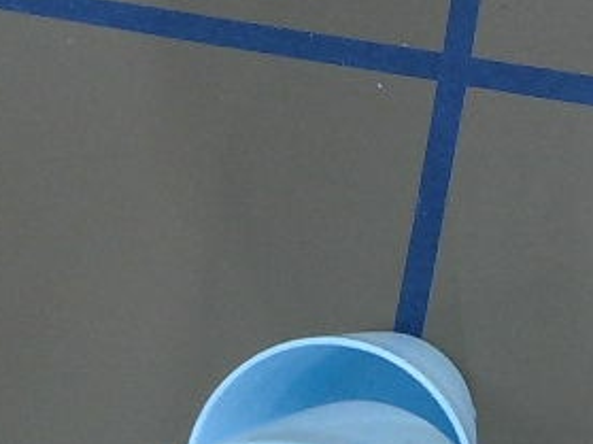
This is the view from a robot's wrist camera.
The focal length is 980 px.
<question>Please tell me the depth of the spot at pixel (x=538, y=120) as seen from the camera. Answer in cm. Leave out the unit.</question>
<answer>31.8</answer>
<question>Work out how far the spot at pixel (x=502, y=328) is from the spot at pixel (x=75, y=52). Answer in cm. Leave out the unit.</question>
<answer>18.3</answer>
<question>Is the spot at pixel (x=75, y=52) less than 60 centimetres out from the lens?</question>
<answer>Yes.</answer>
